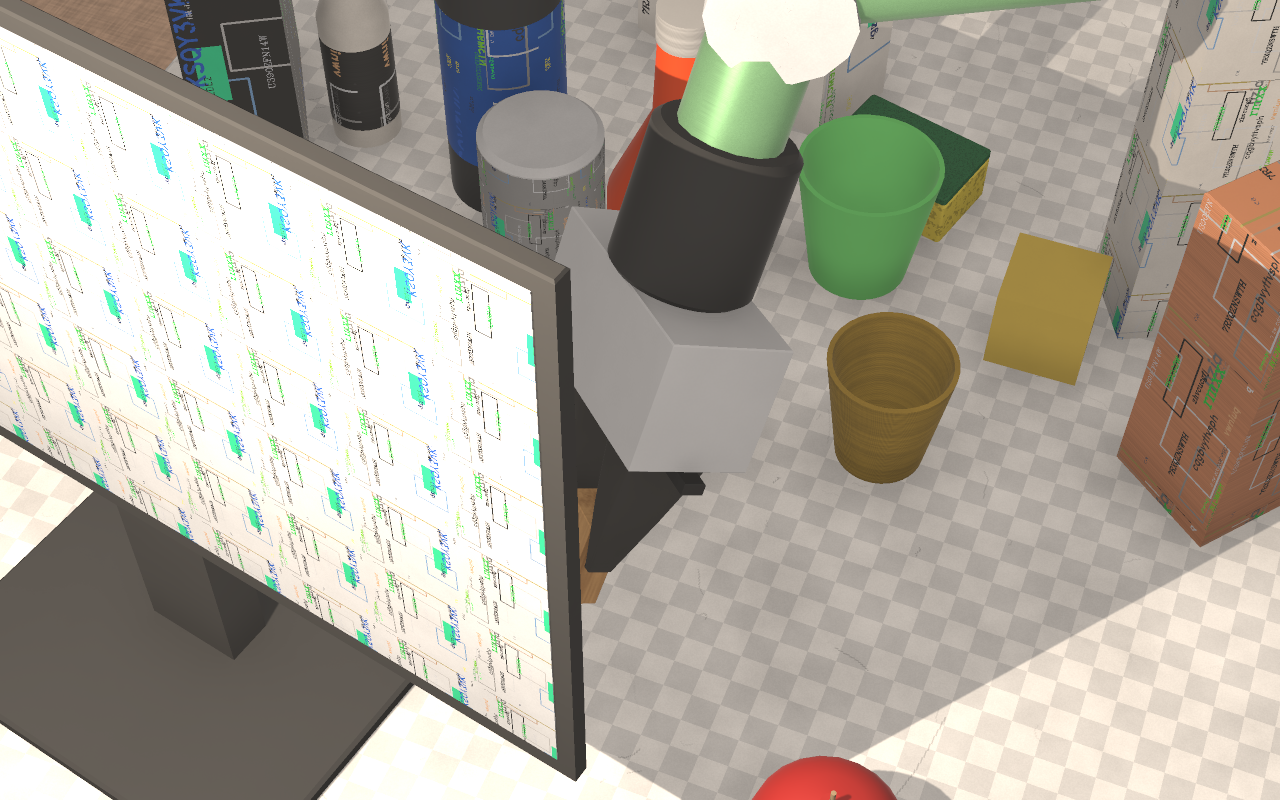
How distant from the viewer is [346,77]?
1171 mm

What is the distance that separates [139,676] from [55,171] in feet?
1.161

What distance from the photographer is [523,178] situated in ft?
3.439

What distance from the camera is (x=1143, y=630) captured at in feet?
3.232

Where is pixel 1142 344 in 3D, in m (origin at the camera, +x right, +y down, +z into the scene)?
(0.300, -0.033, 1.113)

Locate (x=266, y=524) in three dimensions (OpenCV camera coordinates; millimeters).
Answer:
(-158, 53, 790)

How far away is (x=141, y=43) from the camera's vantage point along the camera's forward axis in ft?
8.787

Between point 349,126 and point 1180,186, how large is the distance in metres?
0.521

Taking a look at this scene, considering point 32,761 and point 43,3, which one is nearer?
point 32,761

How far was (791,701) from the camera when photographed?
95.7 centimetres

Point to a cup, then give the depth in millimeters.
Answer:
(892, 379), 1053 millimeters

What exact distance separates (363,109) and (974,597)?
499mm

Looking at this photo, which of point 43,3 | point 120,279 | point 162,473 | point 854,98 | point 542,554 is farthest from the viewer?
point 43,3

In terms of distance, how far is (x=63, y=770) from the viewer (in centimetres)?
92.9

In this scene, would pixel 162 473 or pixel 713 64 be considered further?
pixel 162 473

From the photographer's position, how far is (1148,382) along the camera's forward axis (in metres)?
1.001

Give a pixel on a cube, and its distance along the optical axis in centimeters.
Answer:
[1046,308], 105.6 centimeters

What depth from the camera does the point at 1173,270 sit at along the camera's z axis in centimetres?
107.0

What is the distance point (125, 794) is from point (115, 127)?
15.87 inches
